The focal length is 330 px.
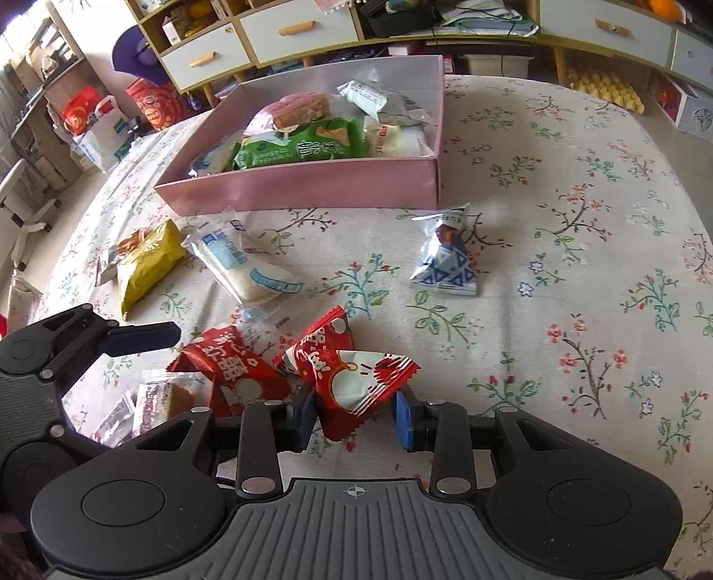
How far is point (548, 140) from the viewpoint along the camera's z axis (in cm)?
23.2

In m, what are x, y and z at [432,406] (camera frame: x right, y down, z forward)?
(0.022, 0.029, 0.094)

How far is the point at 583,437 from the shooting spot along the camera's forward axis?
13.0 centimetres

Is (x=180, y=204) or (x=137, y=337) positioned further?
(x=180, y=204)

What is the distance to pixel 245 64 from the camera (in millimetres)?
883

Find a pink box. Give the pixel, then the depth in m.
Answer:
(303, 192), 0.233 m

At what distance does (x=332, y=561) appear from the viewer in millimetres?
39

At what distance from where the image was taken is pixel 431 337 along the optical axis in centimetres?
17.8

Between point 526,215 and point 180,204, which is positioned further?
point 180,204

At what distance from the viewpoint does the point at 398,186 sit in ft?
0.685

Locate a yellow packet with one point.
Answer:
[147, 263]

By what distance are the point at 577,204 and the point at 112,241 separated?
1.543ft

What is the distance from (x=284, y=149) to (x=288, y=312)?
0.406ft

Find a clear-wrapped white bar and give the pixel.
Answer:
[250,268]

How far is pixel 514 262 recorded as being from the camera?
18.6 cm

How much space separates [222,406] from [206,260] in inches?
4.26

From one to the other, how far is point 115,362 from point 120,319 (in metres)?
0.044

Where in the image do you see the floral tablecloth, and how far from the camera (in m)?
(579, 268), 0.173 m

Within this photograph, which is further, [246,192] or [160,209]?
[160,209]

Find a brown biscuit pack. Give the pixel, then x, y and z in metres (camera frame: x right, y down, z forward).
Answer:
(170, 402), at (-0.111, 0.056, 0.169)

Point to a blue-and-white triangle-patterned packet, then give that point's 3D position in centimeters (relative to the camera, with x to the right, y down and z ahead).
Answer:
(446,259), at (5.0, -2.7, 18.3)

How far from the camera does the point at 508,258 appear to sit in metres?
0.189

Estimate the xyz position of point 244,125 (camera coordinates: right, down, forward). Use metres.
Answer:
(-0.138, -0.224, 0.348)
